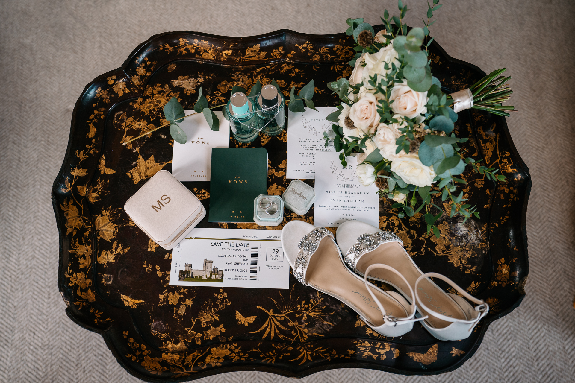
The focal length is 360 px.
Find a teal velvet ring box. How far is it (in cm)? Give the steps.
Pixel: (299, 197)
Edge pixels: (296, 179), (301, 214)
Size in pixels = √((301 − 296)² + (214 − 179)²) = 35 px
Physical size ≈ 6.2 cm
Distance from the camera = focal length × physical size ÷ size in pixels = 360 × 6.2 ÷ 35 = 63.8 cm
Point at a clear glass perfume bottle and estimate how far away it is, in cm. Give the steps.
Pixel: (271, 110)
Edge pixels: (268, 84), (273, 135)
Size in pixels = √((273 − 268)² + (135 − 84)²) = 51 px
Physical size ≈ 8.7 cm
Distance from the camera = focal length × physical size ÷ size in pixels = 360 × 8.7 ÷ 51 = 61.4 cm
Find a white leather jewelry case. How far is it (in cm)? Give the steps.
Pixel: (165, 209)
Edge pixels: (137, 191), (193, 228)
Size in pixels = √((193 − 137)² + (228 − 191)²) = 67 px
Physical size ≈ 11.0 cm
Distance from the camera = focal length × physical size ÷ size in pixels = 360 × 11.0 ÷ 67 = 59.1 cm
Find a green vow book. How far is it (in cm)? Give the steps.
Pixel: (236, 182)
Edge pixels: (225, 221), (246, 147)
Size in pixels = √((246 − 225)² + (221 − 147)²) = 77 px
Physical size ≈ 14.0 cm
Distance from the camera = focal length × physical size ÷ size in pixels = 360 × 14.0 ÷ 77 = 65.5 cm
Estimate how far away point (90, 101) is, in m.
0.696
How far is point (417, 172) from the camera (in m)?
0.475
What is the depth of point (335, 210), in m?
0.663
